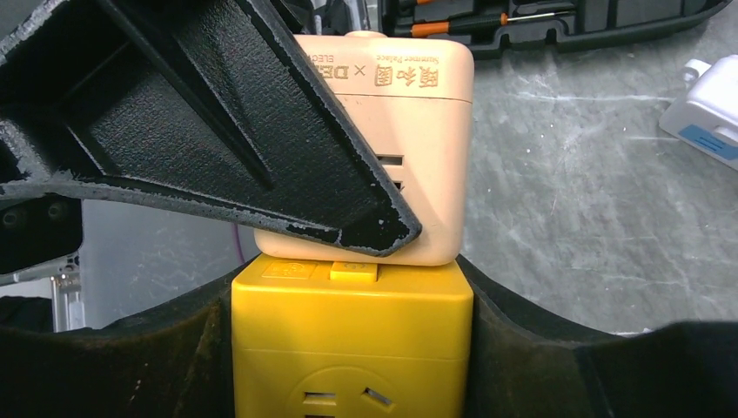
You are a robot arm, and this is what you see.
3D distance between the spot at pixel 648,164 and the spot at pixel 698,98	8.1 cm
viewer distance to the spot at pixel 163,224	48.1 cm
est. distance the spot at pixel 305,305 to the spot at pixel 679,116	26.3 cm
